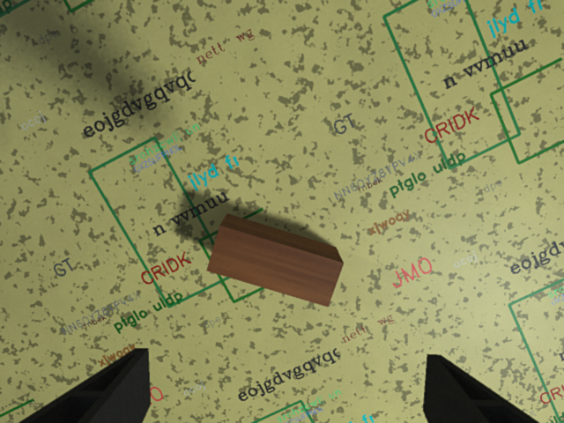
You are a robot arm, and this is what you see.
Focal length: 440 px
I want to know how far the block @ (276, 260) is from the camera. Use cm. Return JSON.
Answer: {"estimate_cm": 23.2}
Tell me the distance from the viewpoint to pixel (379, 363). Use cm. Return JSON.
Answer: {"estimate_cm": 27.9}
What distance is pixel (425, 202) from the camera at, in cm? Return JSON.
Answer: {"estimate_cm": 26.0}
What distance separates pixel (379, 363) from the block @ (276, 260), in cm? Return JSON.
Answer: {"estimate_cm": 10.6}
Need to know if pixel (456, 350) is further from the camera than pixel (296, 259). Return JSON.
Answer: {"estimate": true}
